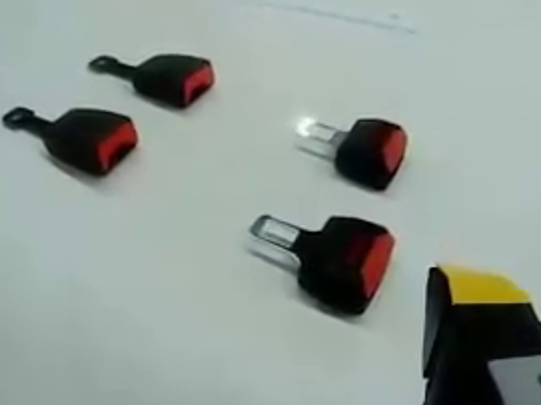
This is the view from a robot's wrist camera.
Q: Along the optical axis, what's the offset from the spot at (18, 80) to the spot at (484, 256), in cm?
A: approx. -15.9 cm
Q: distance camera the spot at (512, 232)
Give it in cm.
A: approx. 27.5 cm
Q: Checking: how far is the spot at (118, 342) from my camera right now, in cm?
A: approx. 22.1 cm
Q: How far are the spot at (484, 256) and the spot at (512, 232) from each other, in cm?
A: approx. 3.6 cm
